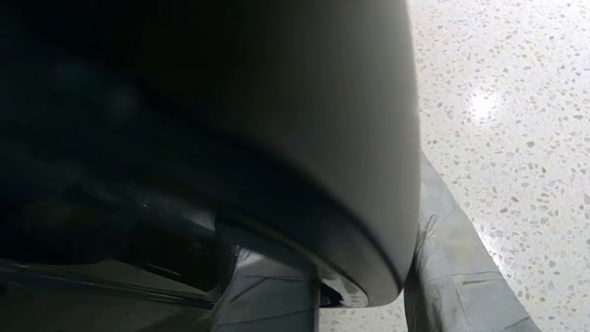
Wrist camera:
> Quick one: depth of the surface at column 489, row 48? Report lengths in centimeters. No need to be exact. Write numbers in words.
twenty-nine centimetres
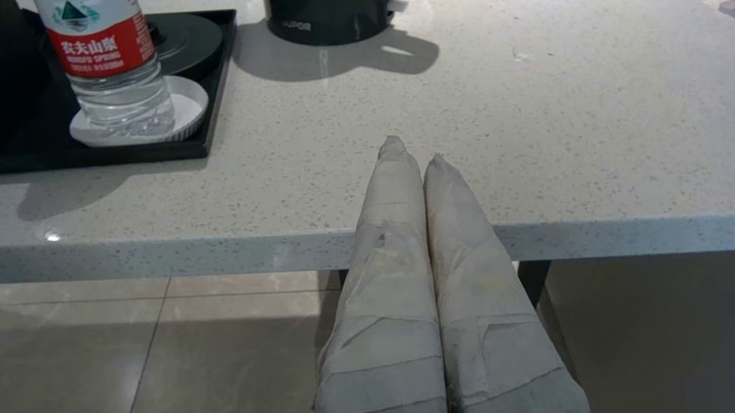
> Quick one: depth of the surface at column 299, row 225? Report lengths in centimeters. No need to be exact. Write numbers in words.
thirty-three centimetres
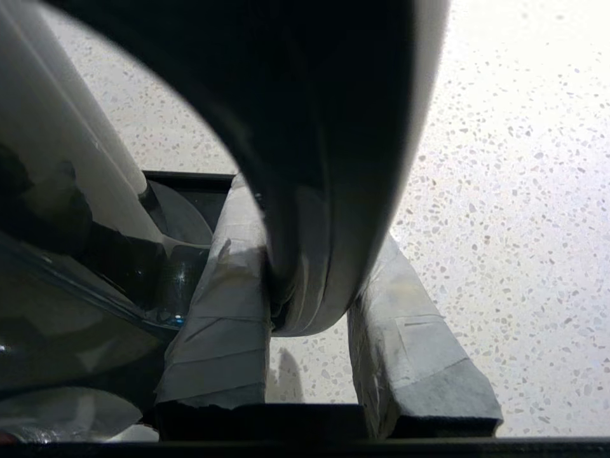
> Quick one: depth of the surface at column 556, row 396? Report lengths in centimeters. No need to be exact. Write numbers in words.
twenty-two centimetres
